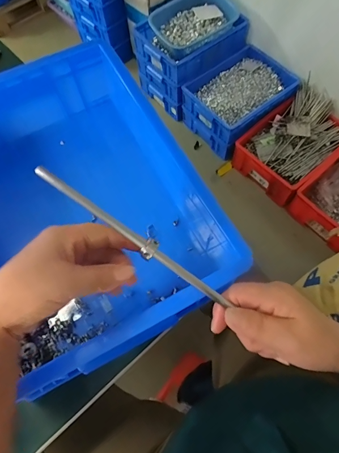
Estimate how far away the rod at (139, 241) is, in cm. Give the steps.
Opposite edges: (38, 166), (228, 308)
Real span ≈ 20.9 cm
Apparent span = √((228 − 38)² + (308 − 166)²) = 237 px
Focal length ≈ 320 px
Distance from the camera = focal length × real span / apparent span = 320 × 20.9 / 237 = 28.2 cm
